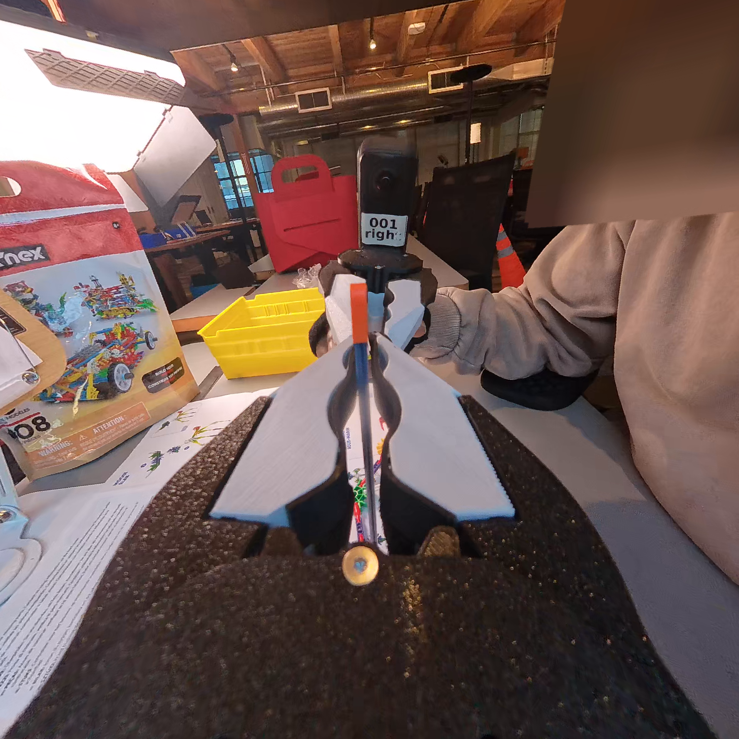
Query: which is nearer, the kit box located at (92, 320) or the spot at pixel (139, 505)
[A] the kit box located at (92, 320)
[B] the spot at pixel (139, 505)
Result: B
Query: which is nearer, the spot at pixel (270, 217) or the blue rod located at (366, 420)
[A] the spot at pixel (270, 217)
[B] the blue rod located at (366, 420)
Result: B
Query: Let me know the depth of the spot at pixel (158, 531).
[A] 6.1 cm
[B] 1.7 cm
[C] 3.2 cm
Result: A
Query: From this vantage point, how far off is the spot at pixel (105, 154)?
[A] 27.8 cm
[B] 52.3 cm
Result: B
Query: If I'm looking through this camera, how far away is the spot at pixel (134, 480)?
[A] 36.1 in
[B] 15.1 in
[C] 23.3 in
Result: B
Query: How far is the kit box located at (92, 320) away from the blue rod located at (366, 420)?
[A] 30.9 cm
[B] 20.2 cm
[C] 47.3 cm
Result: C
